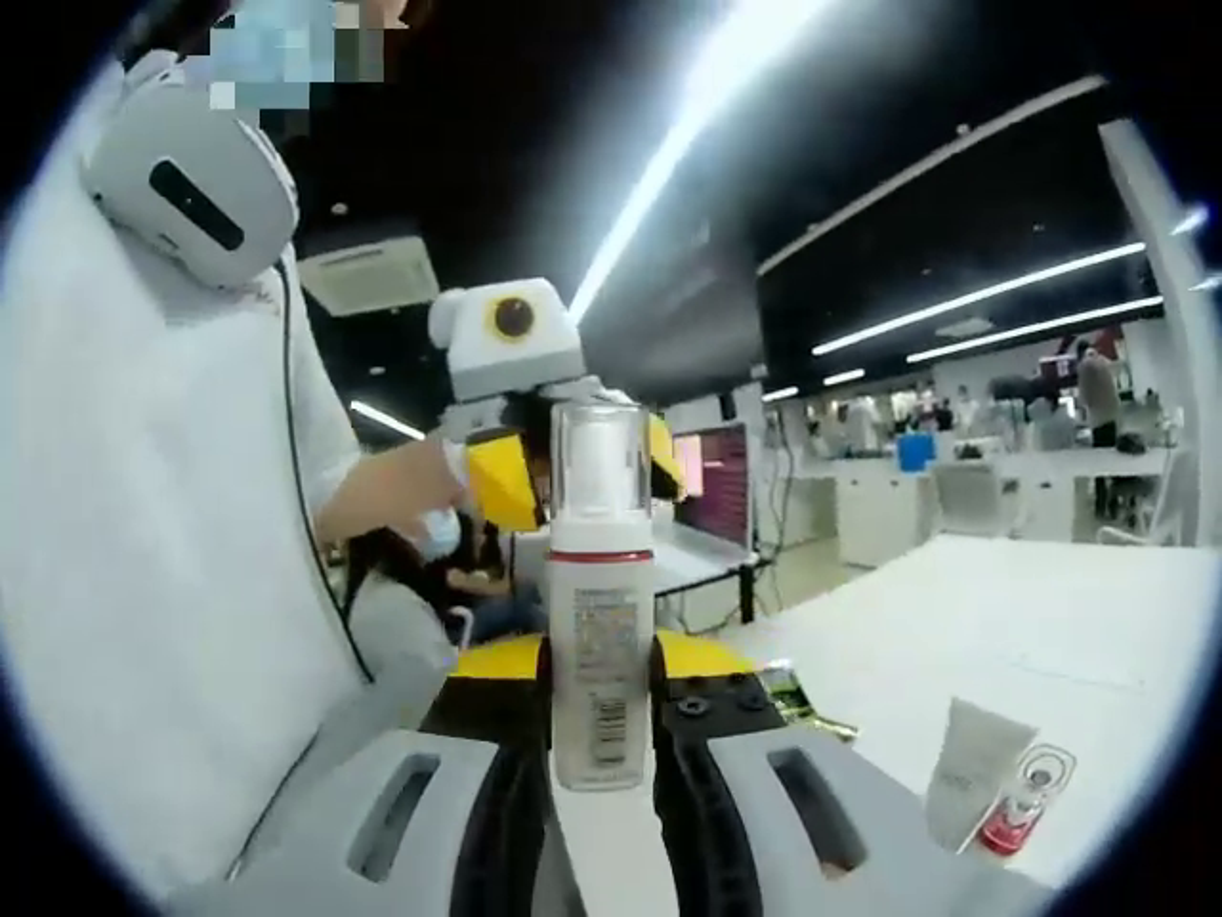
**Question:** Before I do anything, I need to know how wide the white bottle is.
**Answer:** 2.7 centimetres.

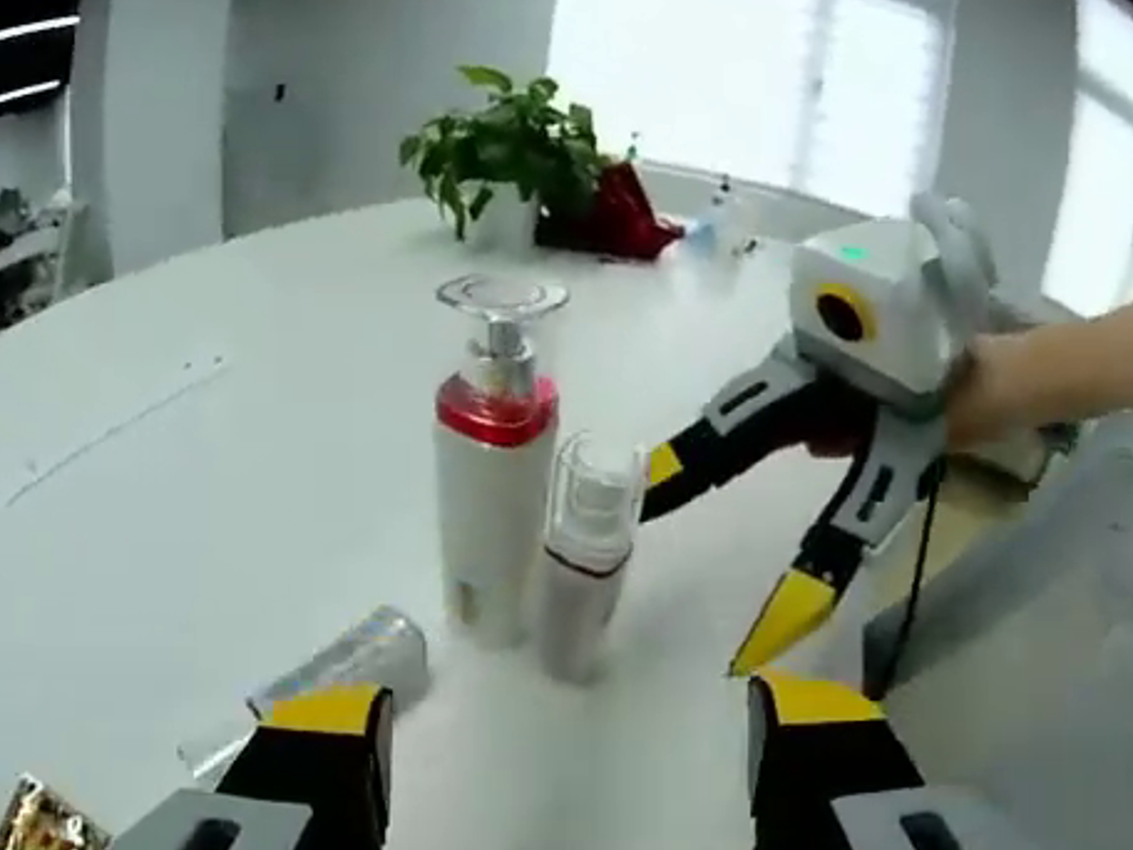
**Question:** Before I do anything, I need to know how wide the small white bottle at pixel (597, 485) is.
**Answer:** 3.2 centimetres.

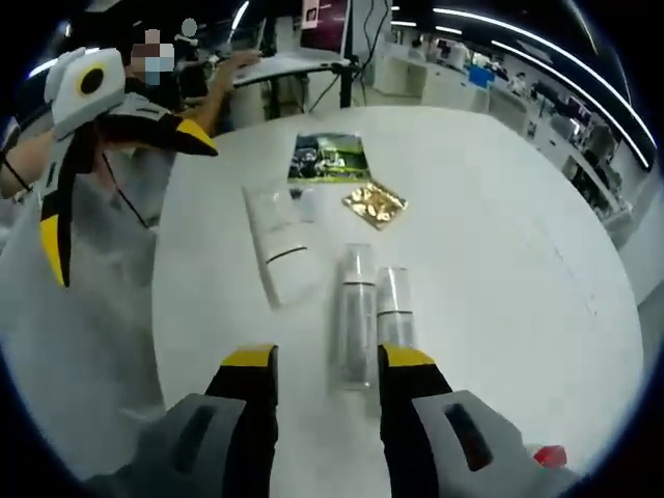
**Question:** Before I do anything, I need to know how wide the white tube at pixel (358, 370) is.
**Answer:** 2.7 centimetres.

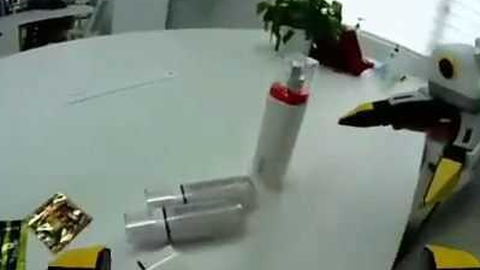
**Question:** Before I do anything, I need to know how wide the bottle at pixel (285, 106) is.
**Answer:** 4.4 centimetres.

